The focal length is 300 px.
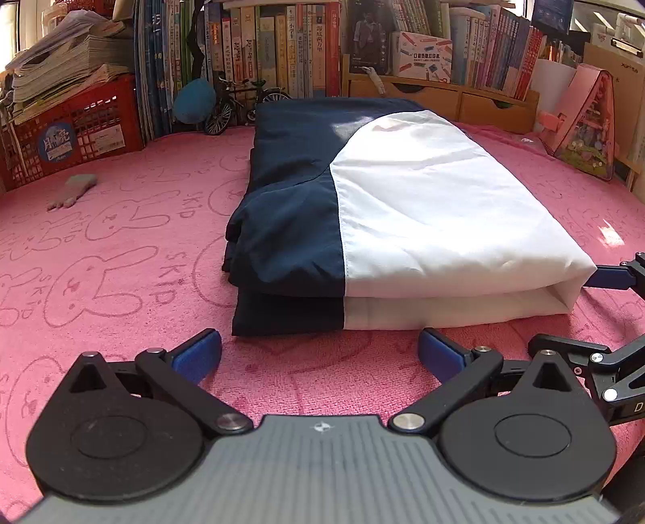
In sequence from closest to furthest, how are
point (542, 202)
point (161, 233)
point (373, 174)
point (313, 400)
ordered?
point (313, 400) < point (373, 174) < point (161, 233) < point (542, 202)

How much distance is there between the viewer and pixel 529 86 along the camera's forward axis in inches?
20.47

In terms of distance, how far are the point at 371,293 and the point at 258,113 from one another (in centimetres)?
23.8

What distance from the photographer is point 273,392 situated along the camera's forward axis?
0.134 meters

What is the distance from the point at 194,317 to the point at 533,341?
0.205m

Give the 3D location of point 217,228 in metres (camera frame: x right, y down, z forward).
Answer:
(-0.085, -0.026, 0.235)

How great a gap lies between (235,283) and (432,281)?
0.094 meters

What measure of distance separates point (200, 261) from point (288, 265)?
9.8 cm

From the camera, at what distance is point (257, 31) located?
1.332 ft

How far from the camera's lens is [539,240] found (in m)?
0.148

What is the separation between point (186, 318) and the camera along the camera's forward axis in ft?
0.545

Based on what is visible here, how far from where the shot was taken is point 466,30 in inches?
17.01

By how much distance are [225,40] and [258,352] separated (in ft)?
1.655

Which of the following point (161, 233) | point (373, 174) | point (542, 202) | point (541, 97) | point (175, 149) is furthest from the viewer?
point (541, 97)

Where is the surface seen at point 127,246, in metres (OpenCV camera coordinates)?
(-0.165, -0.012, 0.217)

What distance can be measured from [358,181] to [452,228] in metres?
0.070

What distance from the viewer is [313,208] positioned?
161 mm

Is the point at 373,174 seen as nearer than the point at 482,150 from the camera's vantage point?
Yes

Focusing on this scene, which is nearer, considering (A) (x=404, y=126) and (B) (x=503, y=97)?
(A) (x=404, y=126)

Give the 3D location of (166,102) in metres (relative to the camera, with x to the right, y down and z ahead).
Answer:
(-0.263, -0.267, 0.410)

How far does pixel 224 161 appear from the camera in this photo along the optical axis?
34.7 cm

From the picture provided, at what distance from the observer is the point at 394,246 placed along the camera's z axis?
0.147m

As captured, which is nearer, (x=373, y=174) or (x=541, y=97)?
(x=373, y=174)
